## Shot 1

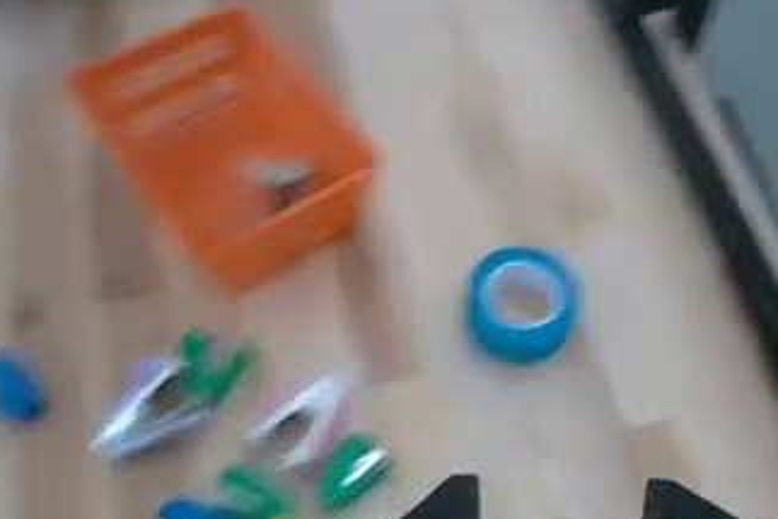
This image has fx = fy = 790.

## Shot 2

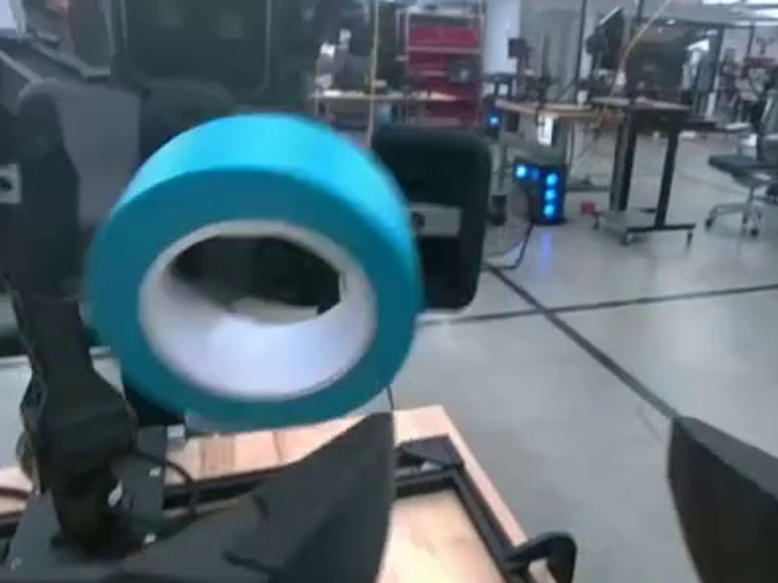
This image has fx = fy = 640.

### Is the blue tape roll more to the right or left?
left

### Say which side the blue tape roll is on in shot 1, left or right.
right

